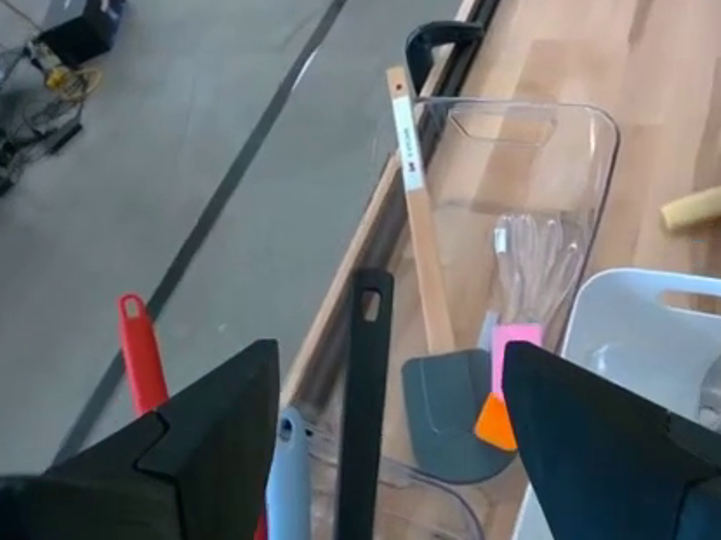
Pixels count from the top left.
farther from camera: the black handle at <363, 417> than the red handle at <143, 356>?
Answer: No
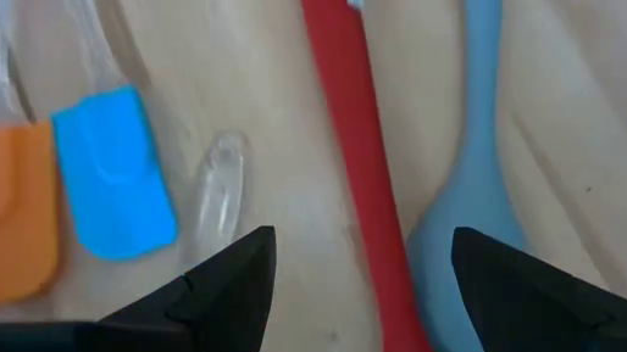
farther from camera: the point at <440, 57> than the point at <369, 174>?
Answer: Yes
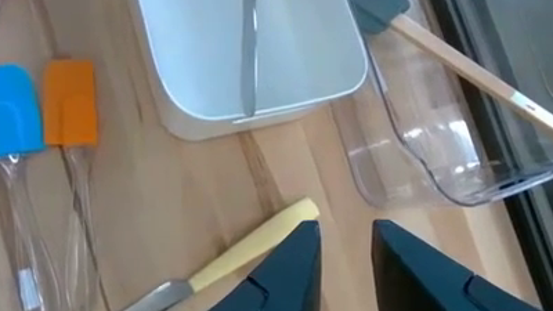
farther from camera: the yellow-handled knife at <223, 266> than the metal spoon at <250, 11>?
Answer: No
